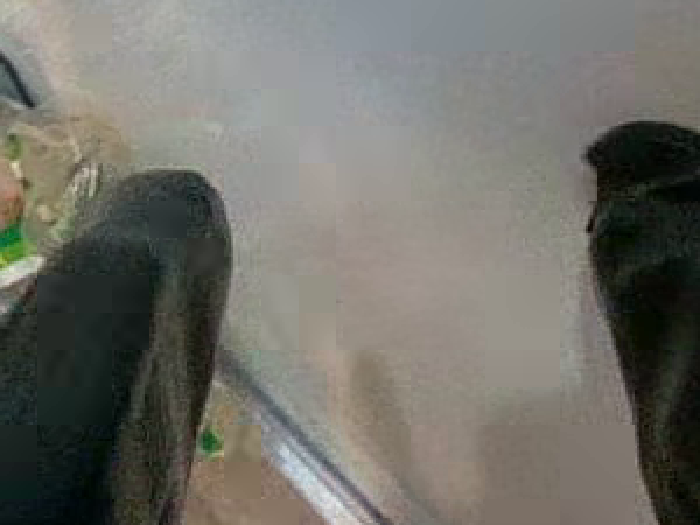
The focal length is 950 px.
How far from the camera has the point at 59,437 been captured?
61 mm

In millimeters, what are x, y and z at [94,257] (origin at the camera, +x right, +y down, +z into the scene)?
(-19, 0, 72)

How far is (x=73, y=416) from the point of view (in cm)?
6.2

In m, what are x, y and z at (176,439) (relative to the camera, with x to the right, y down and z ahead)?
(-0.014, 0.014, 0.076)

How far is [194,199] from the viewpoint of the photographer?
88mm

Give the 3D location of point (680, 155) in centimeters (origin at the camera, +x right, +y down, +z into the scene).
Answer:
(3.4, -1.1, 9.7)

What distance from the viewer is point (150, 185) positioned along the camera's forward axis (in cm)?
8.8

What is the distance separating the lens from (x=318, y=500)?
0.286 m

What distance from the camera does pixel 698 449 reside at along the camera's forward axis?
0.075m

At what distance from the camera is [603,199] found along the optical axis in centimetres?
11.0

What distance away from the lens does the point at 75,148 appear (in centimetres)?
27.6

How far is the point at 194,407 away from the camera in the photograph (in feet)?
0.271
